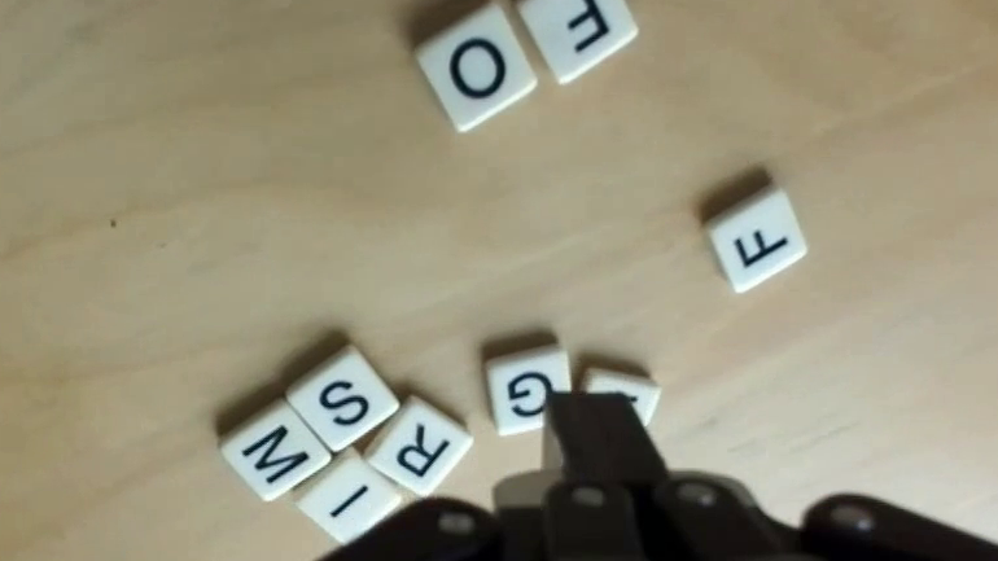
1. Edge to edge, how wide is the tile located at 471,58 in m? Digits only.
0.019
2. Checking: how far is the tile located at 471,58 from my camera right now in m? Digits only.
0.186
